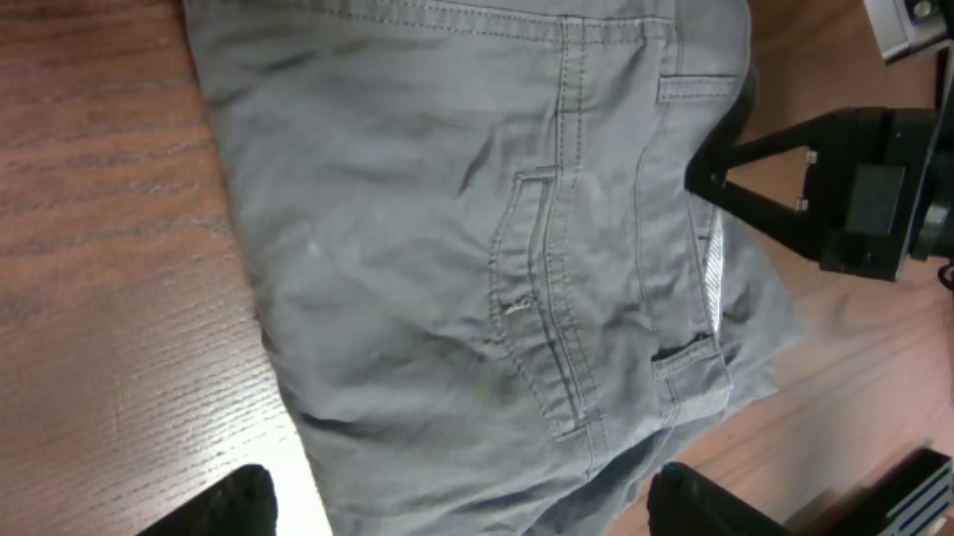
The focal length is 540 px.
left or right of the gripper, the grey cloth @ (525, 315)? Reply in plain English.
Right, no doubt.

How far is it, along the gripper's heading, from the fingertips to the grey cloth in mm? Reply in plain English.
164 mm in the pointing direction.

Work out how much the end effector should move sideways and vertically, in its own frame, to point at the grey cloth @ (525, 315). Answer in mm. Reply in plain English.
Go 30 mm to the right and 50 mm down.

